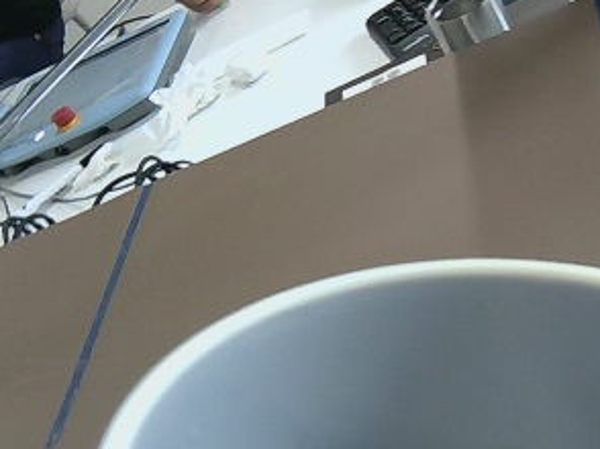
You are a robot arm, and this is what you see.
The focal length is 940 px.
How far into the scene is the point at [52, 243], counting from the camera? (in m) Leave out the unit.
0.84
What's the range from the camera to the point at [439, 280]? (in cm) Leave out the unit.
12
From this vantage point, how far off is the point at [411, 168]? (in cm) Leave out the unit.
63
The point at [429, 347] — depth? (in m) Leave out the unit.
0.12
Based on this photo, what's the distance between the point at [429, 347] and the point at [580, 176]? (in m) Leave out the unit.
0.44
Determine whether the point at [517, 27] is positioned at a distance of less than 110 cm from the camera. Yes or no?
yes
